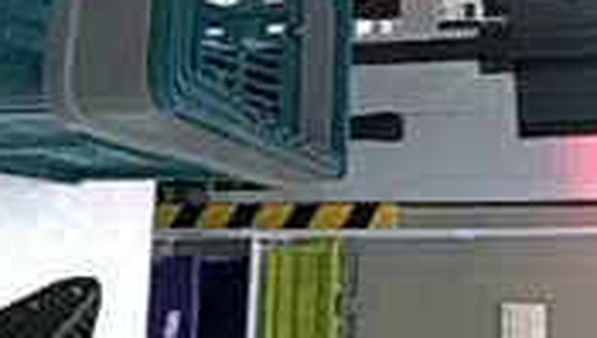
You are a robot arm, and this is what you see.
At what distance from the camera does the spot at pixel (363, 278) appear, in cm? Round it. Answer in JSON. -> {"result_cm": 231}
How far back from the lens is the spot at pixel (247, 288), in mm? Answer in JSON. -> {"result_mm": 2105}
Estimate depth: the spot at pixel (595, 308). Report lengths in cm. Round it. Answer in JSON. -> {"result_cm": 208}
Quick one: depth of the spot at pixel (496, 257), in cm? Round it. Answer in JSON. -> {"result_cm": 219}
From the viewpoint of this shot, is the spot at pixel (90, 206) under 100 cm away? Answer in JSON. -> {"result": true}
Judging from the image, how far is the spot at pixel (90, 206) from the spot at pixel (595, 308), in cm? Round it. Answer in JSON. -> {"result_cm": 174}
